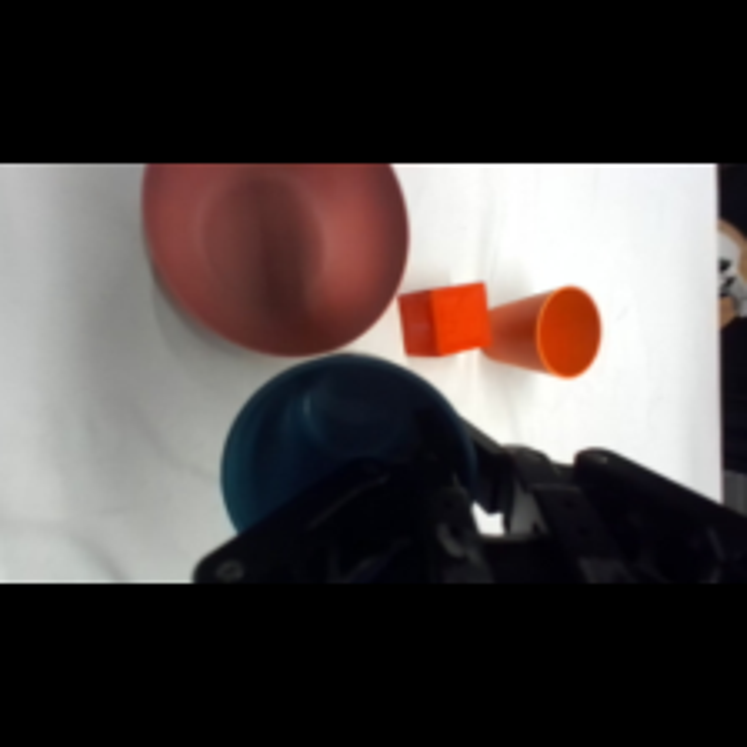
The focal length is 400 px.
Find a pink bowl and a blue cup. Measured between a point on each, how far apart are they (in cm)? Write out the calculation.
Pink bowl: pixel (275, 258), depth ≈ 31.6 cm
Blue cup: pixel (318, 418), depth ≈ 17.2 cm
Offset across the image ≈ 12.4 cm
Depth offset = 31.6 - 17.2 = 14.4 cm
Straight-line distance = sqrt(offset across the image^2 + depth offset^2) = sqrt(12.4^2 + 14.4^2) = 19.0 cm
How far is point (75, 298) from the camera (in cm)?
27.0
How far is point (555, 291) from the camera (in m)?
0.35
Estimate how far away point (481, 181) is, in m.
0.40
